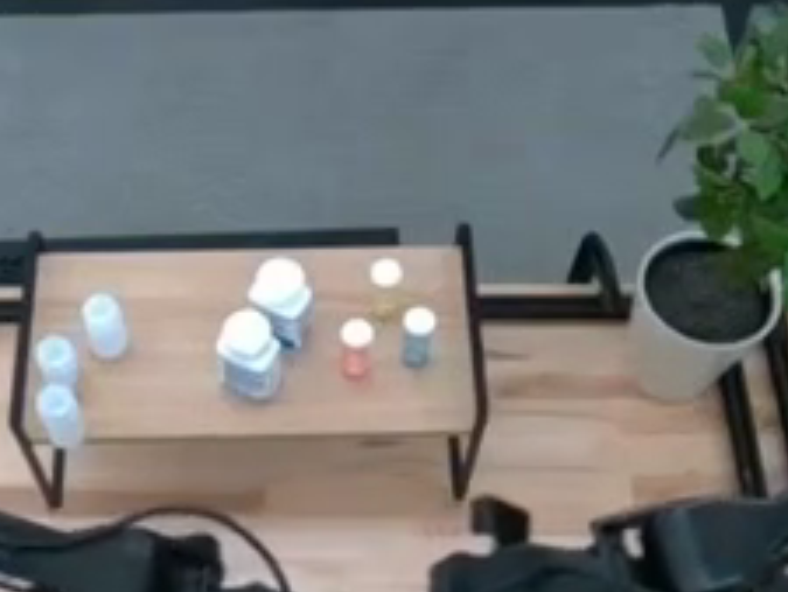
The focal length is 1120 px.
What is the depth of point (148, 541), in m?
0.746
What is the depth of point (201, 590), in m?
0.778
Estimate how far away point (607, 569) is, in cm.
72.4
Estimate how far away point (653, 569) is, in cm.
72.1
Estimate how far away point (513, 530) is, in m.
0.861
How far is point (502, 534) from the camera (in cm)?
85.2
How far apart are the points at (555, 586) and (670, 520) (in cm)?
9.2
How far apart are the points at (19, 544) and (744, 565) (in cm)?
45.5
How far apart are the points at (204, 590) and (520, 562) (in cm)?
21.9
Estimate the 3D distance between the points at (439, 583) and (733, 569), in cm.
19.9
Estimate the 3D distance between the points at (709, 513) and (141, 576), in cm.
36.9
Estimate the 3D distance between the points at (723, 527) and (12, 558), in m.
0.450
